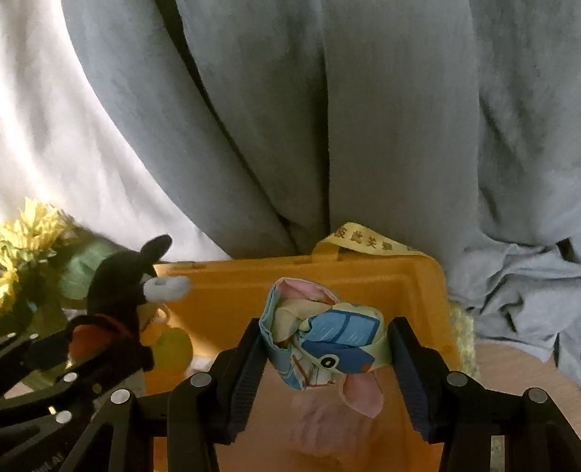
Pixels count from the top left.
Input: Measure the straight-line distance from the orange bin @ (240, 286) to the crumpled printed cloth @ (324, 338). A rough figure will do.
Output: roughly 15 cm
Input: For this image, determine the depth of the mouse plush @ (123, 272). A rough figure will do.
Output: roughly 16 cm
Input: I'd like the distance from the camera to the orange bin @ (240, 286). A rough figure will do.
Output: roughly 24 cm
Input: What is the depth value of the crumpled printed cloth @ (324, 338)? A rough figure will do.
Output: roughly 10 cm
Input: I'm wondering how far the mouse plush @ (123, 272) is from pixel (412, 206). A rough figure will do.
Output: roughly 20 cm
